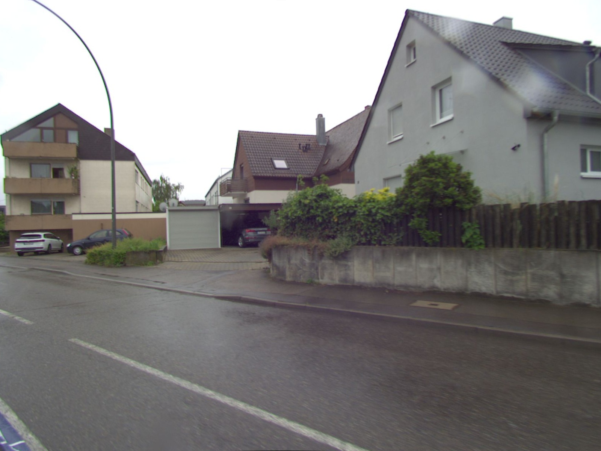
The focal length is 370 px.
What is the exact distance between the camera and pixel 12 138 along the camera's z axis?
27930mm

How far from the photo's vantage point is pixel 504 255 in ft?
23.1

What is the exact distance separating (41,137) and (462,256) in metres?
32.3

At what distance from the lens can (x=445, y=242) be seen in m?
7.79

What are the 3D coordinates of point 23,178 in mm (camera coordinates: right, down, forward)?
(-20728, -3430, 27078)

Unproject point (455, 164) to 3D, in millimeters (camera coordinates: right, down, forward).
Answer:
(3187, -1226, 7895)

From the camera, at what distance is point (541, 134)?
381 inches

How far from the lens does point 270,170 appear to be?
26514 millimetres

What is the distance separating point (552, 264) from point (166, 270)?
443 inches

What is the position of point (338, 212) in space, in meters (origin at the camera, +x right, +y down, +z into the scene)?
(0.91, -0.31, 9.16)

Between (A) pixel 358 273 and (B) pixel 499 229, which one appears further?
(A) pixel 358 273

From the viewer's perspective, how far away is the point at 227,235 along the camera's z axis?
24051 mm

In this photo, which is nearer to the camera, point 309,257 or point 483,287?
point 483,287

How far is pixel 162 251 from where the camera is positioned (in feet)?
51.0

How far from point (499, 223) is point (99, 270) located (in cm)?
1331

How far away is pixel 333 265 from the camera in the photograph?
9176mm

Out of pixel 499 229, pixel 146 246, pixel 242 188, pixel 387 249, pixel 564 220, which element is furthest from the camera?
pixel 242 188

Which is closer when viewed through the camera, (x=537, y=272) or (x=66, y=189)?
(x=537, y=272)

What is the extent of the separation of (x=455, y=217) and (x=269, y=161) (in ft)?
68.6

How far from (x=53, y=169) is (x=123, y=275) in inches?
1005

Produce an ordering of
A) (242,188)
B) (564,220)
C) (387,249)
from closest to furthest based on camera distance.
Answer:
(564,220), (387,249), (242,188)

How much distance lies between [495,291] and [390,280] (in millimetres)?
2026

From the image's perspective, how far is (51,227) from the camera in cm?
2765
